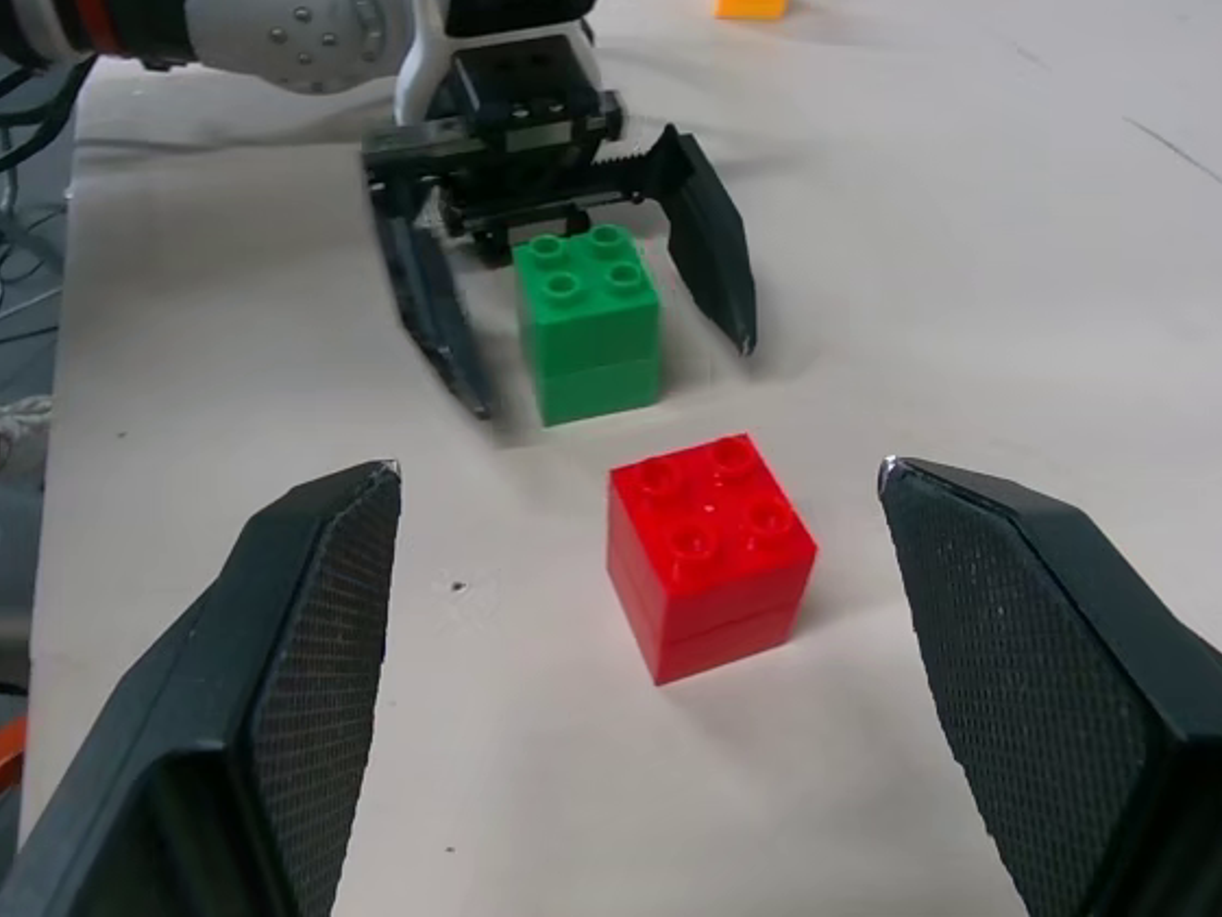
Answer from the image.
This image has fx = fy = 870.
**Is the green cube at x=587, y=297 too broad to fit between fingers with a 20 mm opening? Yes or no?**
Yes

**Looking at the picture, is the green cube at x=587, y=297 down or up from the red cube at x=713, y=552? Just say which.**
Up

